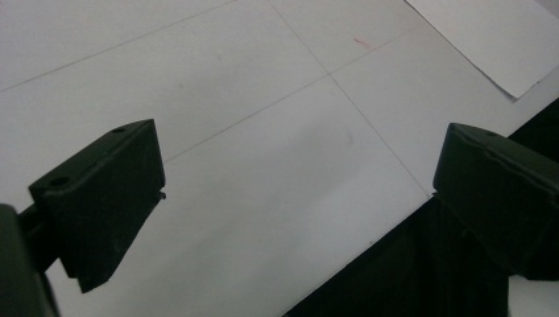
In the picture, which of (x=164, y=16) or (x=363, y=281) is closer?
(x=363, y=281)

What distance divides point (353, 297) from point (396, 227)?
0.048 meters

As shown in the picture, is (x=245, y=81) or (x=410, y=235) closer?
(x=410, y=235)

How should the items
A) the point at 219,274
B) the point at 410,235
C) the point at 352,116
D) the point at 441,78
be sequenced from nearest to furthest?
the point at 219,274, the point at 410,235, the point at 352,116, the point at 441,78

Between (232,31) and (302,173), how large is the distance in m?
0.118

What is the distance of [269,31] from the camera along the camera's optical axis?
21.3cm

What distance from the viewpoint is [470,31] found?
23.6 centimetres

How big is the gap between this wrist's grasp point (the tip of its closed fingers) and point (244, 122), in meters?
0.083

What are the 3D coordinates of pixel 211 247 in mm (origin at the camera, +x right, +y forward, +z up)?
(-37, 155, -48)

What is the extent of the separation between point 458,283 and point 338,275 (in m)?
0.071

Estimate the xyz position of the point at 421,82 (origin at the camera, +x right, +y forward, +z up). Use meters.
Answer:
(0.105, 0.212, 0.057)

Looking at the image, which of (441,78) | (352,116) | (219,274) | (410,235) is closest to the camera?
(219,274)

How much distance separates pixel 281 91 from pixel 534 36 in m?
0.228

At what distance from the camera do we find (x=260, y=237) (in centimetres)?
16.0

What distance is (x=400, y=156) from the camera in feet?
0.618

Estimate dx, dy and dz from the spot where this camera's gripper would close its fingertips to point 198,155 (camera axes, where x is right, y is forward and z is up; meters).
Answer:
(-0.054, 0.065, -0.003)

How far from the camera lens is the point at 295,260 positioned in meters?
0.158

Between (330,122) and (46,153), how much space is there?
17.1cm

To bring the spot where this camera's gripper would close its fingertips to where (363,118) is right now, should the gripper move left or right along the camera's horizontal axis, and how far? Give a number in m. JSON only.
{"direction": "right", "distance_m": 0.052}

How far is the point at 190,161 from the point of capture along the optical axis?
0.560 feet

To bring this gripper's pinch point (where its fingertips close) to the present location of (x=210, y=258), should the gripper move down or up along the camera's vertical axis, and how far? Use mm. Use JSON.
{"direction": "down", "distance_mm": 58}

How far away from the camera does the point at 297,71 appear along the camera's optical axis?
0.665 feet

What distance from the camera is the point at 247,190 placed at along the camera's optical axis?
6.63 inches

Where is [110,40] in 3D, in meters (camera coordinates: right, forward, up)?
(-0.116, 0.194, 0.081)

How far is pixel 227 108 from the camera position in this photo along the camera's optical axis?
0.610 feet

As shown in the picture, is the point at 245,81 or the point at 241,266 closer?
the point at 241,266

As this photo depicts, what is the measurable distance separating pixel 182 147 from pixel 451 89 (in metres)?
0.197
